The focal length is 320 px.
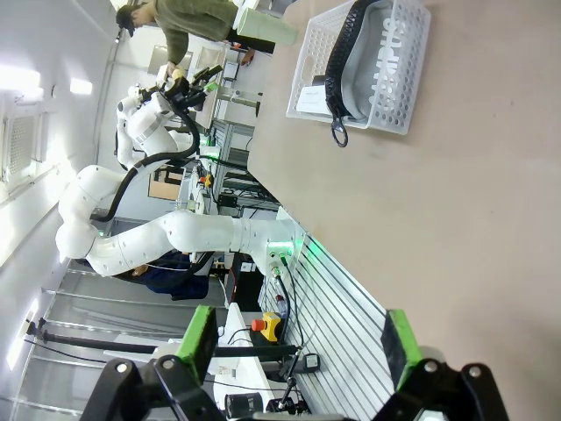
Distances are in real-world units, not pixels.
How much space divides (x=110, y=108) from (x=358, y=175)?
4799mm

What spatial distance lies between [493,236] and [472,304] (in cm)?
7.4

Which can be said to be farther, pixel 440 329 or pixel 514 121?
pixel 440 329

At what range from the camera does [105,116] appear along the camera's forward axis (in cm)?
415.6

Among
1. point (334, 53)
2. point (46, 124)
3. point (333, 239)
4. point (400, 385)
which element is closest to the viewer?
point (400, 385)

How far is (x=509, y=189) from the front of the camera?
253 mm

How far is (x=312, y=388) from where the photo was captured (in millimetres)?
779

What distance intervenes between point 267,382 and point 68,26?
11.710 ft

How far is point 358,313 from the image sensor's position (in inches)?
25.82

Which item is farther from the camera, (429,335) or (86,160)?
(86,160)

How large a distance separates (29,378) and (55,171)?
2194 millimetres

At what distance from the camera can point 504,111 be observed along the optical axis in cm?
25.8

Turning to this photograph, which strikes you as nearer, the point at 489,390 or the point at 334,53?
the point at 489,390

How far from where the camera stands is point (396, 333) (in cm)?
11.0

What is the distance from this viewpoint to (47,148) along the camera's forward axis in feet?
8.270

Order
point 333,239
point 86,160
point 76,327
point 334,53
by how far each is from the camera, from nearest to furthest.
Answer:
1. point 334,53
2. point 333,239
3. point 76,327
4. point 86,160

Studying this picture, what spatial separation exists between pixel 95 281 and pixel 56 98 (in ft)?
7.259

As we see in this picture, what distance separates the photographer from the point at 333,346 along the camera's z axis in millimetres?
726

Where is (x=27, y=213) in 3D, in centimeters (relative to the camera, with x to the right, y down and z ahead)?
(-233.9, -3.0, 225.9)

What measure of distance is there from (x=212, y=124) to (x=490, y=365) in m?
2.290

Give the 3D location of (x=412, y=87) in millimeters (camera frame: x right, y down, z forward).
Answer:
(177, -175, 378)

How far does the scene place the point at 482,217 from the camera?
0.924 ft

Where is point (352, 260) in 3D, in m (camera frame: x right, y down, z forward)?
(0.112, 0.068, 0.485)
